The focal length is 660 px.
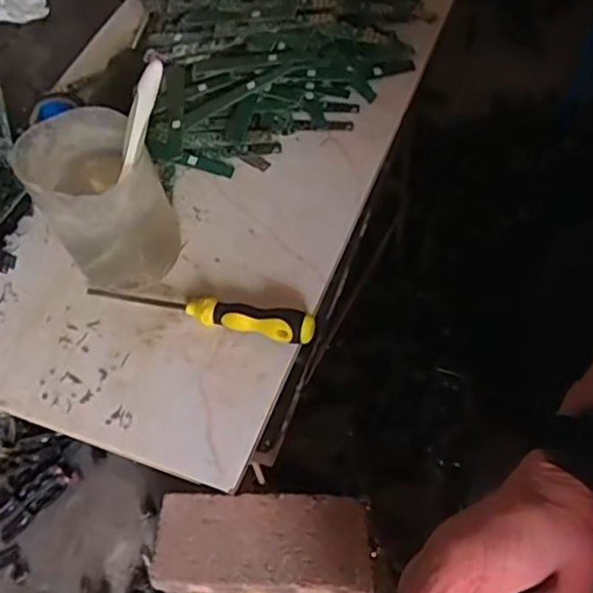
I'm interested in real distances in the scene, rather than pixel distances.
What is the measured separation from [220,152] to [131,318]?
0.165 meters

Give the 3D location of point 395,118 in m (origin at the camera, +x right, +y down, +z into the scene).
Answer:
(0.085, -0.152, 0.563)

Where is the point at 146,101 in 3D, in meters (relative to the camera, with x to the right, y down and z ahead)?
(-0.084, -0.110, 0.381)

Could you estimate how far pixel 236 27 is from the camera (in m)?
0.573

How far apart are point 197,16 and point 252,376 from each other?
0.351 m

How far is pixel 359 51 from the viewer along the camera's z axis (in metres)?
0.571

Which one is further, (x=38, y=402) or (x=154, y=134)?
(x=154, y=134)

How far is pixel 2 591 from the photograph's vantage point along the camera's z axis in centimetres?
80.1

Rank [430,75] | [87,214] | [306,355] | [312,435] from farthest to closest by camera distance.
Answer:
1. [430,75]
2. [312,435]
3. [306,355]
4. [87,214]

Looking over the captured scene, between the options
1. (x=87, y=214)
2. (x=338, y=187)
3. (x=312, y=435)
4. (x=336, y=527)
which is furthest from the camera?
(x=312, y=435)

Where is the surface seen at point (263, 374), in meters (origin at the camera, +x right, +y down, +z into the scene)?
(-0.022, 0.052, 0.439)

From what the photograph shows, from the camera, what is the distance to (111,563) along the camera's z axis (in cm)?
81.1

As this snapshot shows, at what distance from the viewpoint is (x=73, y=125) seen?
17.41 inches

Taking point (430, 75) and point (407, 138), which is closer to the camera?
point (407, 138)

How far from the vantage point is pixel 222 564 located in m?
0.710

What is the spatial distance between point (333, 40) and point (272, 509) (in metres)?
0.494

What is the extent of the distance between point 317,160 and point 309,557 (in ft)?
1.385

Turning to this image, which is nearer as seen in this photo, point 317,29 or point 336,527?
point 317,29

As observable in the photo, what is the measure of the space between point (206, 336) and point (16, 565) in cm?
54.7

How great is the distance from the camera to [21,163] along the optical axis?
415 millimetres

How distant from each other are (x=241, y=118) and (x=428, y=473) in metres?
0.502

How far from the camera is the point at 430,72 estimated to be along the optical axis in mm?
1094

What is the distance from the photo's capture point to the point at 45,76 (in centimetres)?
62.8
